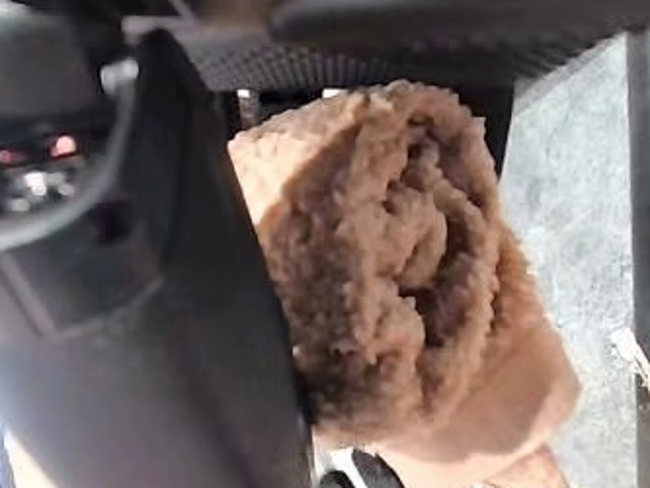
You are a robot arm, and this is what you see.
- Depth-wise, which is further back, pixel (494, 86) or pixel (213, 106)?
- Pixel (494, 86) is the farther one.
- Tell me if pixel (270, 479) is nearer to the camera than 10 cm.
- yes
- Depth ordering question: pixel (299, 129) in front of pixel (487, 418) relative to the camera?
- yes
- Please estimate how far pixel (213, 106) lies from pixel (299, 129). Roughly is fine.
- That's roughly 3 cm.
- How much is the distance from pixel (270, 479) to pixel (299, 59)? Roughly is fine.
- It's about 6 cm.
